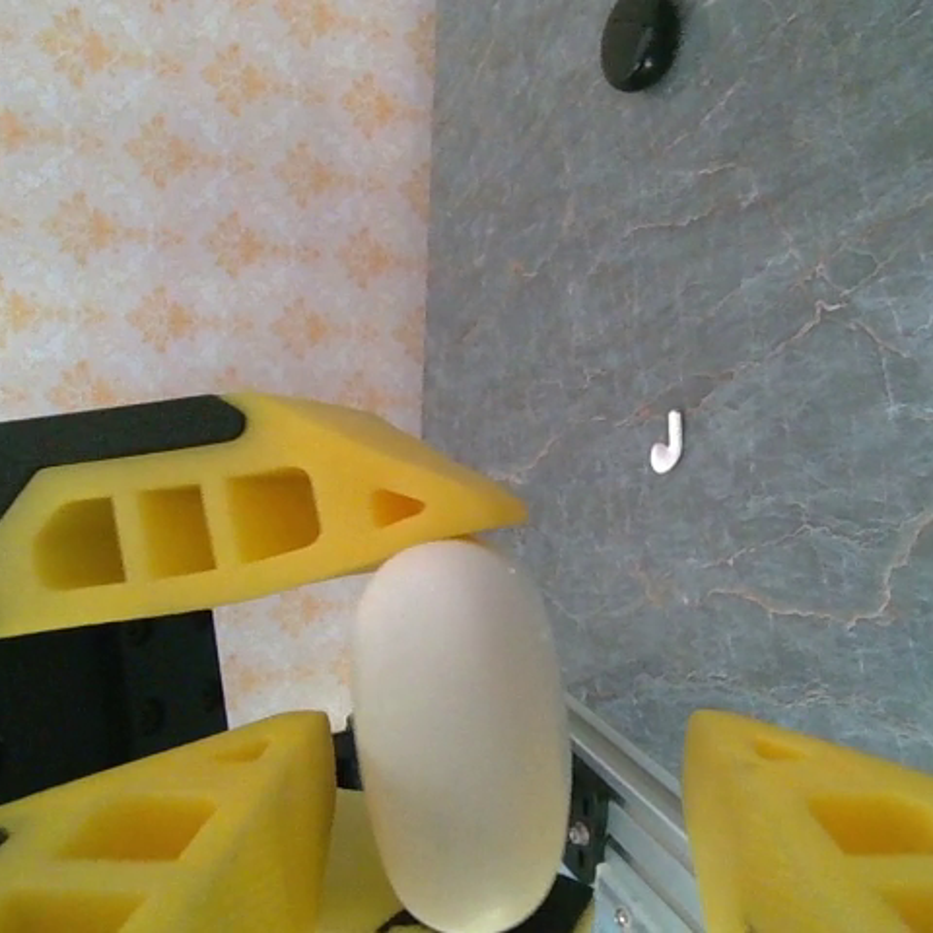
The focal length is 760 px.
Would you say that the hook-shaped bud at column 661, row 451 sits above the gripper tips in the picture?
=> Yes.
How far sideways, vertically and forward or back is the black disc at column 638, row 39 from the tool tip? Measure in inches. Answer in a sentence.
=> Head 2.6 inches to the right, 3.8 inches up and 14.3 inches forward.
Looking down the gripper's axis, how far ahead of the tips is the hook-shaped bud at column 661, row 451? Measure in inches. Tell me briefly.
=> I'd say 11.2 inches.
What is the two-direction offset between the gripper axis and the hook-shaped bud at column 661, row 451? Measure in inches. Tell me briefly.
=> Move 3.1 inches to the right and 3.7 inches down.
